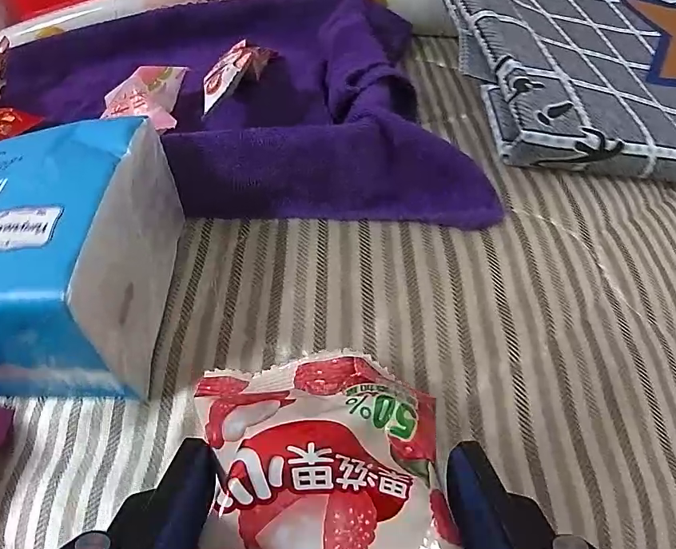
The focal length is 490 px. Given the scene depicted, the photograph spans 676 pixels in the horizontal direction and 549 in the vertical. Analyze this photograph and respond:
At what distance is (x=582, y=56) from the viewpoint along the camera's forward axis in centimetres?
23.8

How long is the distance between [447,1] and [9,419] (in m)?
0.325

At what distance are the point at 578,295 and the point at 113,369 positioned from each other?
0.523ft

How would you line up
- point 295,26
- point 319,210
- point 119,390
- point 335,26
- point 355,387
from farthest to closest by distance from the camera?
point 295,26
point 335,26
point 319,210
point 119,390
point 355,387

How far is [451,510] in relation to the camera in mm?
95

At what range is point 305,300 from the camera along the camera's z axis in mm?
169

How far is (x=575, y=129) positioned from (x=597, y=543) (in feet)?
0.548

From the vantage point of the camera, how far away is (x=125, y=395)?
0.448 feet

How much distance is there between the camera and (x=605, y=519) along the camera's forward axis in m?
0.111

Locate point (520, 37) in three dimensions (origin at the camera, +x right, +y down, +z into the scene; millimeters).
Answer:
(93, -124, 221)

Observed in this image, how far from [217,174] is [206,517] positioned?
0.417 feet

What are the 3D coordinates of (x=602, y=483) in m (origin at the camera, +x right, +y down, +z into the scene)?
(0.078, 0.059, 0.119)

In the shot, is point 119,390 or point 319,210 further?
point 319,210

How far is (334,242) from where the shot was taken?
18.7cm

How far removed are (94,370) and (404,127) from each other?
5.35 inches

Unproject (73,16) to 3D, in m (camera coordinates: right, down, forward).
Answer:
(-0.209, -0.214, 0.314)

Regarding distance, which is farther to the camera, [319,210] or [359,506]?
[319,210]

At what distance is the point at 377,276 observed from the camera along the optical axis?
175 mm

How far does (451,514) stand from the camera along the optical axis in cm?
9.3

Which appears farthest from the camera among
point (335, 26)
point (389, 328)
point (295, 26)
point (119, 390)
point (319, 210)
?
point (295, 26)

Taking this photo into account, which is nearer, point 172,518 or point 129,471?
point 172,518

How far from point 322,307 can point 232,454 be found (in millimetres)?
75

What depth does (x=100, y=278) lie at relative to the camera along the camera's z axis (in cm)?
11.7
